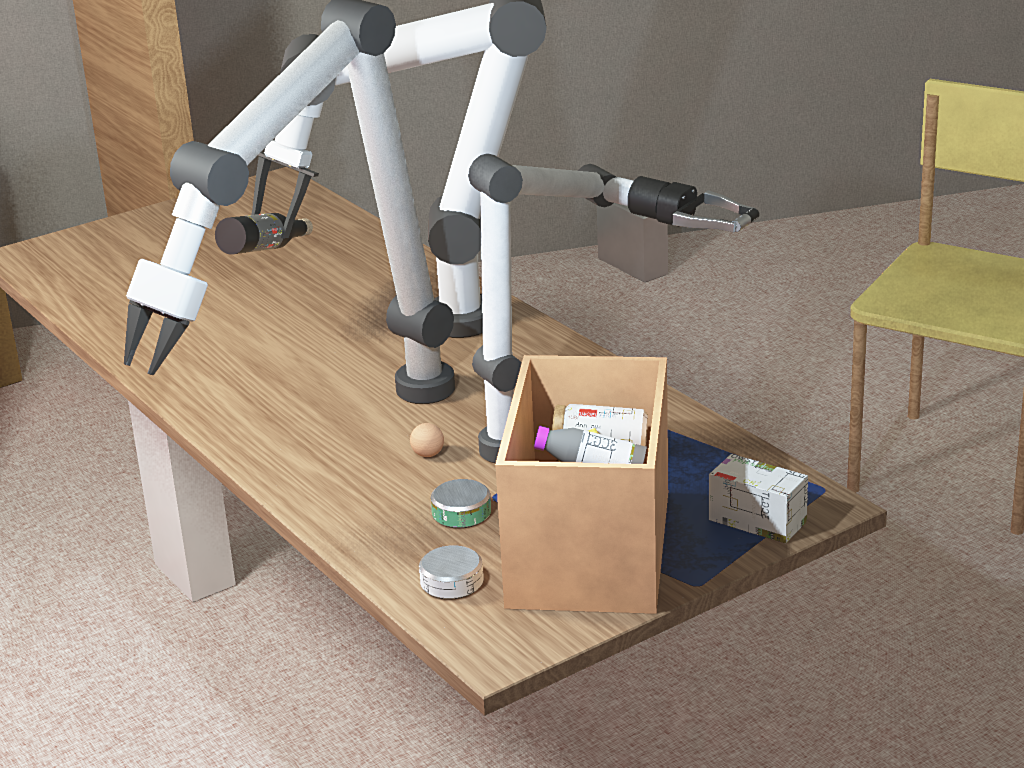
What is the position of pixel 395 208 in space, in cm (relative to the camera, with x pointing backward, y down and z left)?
(-279.3, -26.3, 17.5)

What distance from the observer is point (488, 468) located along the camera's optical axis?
9.102 feet

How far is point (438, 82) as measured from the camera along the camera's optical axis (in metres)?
5.168

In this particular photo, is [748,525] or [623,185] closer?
[748,525]

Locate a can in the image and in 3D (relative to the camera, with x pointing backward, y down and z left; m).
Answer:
[461, 503], at (-2.624, 0.168, 0.071)

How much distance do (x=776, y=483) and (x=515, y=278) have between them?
9.314 feet

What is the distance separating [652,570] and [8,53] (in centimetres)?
308.0

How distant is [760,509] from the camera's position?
2.556 metres

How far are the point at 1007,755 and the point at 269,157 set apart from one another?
171.2cm

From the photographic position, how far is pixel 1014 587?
387.6cm

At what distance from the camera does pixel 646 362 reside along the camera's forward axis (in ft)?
8.467

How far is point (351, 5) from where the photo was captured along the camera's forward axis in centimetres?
262.9

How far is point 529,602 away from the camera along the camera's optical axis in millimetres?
2444

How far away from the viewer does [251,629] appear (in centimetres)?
387.4

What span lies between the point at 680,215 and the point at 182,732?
147.6 cm

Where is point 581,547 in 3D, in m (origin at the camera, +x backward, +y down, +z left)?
(-2.392, 0.210, -0.089)

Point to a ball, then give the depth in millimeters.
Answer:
(427, 440), 2781 millimeters

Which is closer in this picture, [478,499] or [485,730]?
[478,499]

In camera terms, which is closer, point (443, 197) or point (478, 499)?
point (478, 499)
